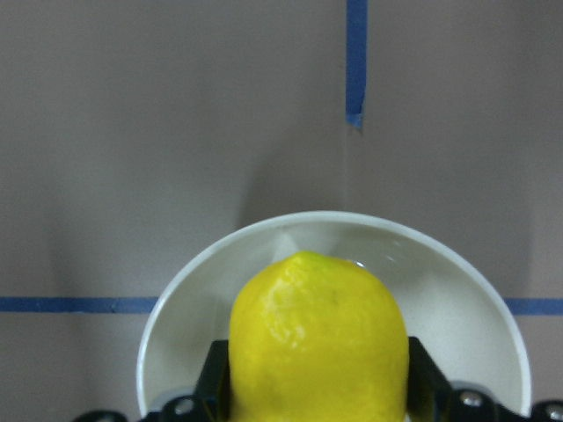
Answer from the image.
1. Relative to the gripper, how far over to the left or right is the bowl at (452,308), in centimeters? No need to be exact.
right 7 centimeters
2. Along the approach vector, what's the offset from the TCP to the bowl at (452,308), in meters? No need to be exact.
approximately 0.04 meters
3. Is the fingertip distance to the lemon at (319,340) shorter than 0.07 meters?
yes
